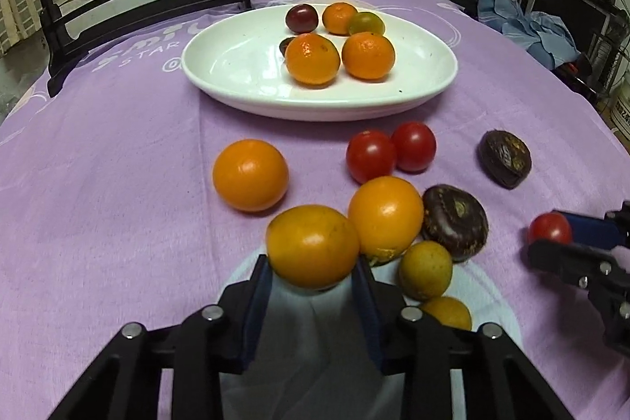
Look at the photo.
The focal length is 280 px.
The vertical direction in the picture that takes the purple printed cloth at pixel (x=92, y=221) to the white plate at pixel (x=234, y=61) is up.
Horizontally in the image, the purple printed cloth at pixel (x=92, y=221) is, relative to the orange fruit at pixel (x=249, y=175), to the left.
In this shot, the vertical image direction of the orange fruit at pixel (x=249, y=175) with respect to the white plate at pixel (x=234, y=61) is down.
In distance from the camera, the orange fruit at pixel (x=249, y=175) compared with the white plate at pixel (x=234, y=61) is closer.
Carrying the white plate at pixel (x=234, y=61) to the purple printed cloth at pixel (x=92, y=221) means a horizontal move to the left in the frame.
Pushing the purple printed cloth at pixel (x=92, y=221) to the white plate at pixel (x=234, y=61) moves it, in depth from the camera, farther
